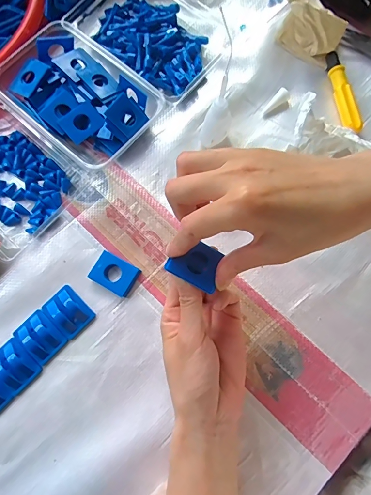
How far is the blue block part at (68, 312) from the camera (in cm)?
34.0
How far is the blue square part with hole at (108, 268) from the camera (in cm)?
35.1
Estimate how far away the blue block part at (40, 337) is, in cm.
33.5
